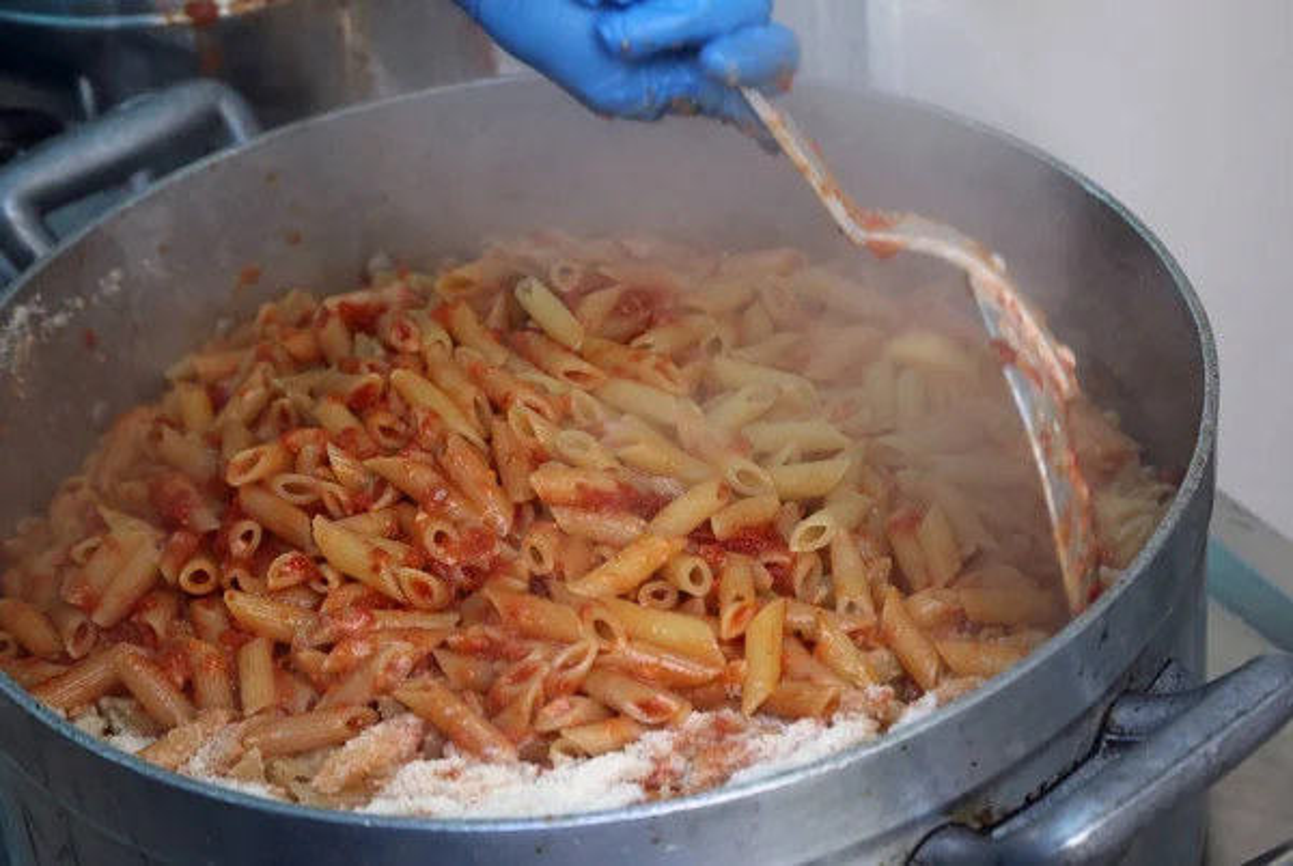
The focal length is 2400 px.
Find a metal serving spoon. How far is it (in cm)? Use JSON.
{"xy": [1005, 330], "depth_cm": 99.0}
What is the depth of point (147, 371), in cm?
120.2
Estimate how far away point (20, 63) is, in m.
1.289
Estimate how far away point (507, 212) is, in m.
1.276
